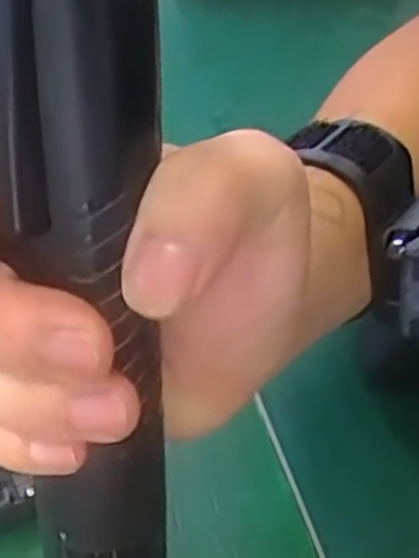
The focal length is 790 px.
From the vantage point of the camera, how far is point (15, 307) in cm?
16.0

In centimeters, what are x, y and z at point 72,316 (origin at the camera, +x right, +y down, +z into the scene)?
(-2.8, 0.8, 16.1)

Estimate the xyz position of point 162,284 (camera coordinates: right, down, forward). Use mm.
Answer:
(-10, 1, 160)

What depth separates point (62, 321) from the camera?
16.0 centimetres

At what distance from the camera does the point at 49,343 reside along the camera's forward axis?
16.0cm

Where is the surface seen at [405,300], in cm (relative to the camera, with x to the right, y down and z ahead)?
(6.3, 0.7, 25.4)

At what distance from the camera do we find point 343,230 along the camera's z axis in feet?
0.838

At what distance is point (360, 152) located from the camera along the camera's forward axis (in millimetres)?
266

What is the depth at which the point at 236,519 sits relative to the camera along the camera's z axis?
315mm

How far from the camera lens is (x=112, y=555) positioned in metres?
0.201

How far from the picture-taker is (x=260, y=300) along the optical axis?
192 mm

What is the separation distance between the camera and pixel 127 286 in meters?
0.161
